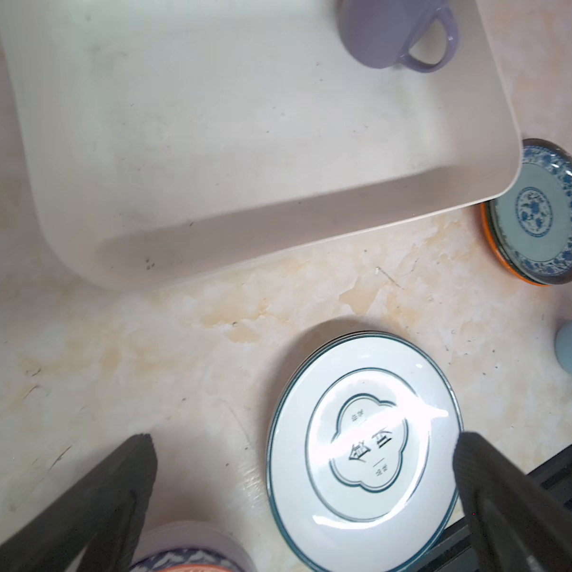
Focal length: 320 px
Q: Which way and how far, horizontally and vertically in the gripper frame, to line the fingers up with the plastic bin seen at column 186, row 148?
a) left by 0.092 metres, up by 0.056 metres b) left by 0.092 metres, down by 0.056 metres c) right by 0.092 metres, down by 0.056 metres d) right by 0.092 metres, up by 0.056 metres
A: a
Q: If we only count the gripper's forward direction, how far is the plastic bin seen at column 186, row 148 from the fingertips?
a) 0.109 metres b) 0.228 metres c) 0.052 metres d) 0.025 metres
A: b
